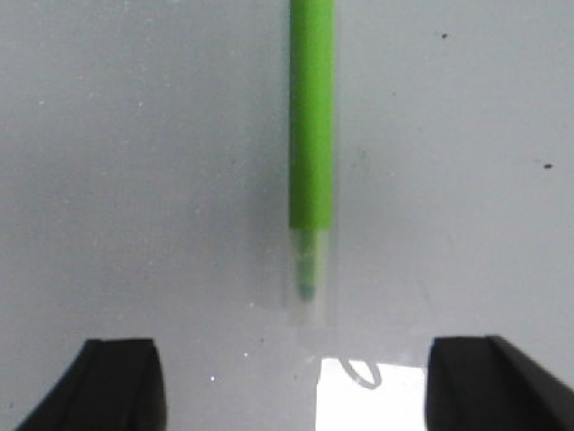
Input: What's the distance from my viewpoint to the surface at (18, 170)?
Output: about 0.238 m
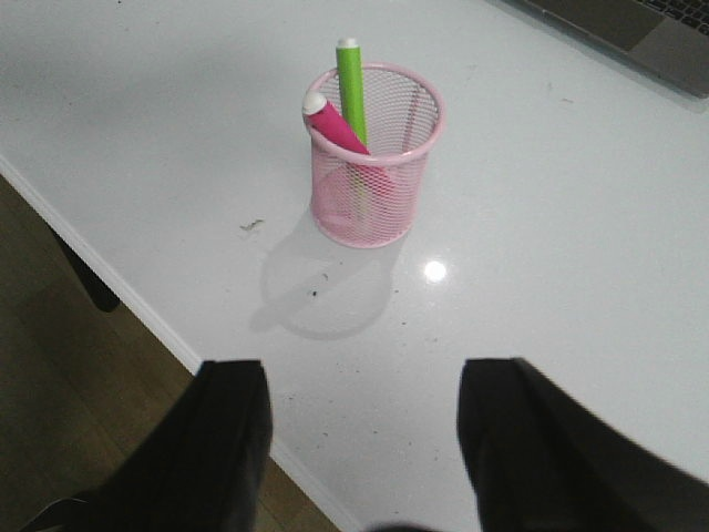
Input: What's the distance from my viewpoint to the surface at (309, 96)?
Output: about 0.310 m
